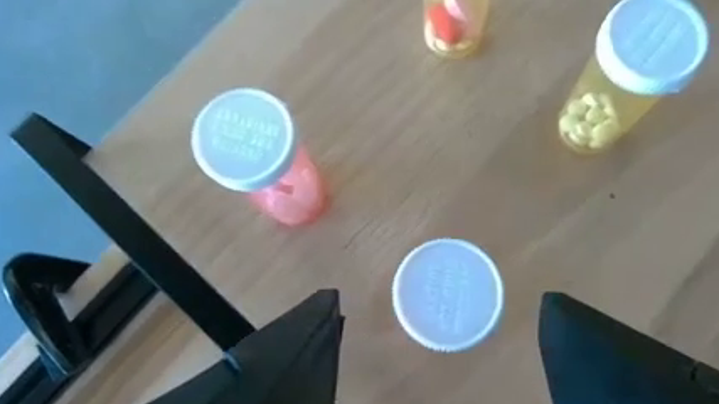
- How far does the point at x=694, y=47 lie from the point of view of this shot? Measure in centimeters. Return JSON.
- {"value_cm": 13.3}
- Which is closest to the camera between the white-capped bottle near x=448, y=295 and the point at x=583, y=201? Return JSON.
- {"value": "white-capped bottle near x=448, y=295"}
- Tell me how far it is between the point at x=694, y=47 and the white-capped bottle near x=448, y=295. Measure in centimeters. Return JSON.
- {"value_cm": 8.9}
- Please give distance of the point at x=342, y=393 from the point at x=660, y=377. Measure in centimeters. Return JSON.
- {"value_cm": 13.0}
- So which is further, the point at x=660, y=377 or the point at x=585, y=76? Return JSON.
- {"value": "point at x=585, y=76"}
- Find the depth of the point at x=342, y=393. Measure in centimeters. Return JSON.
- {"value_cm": 18.2}
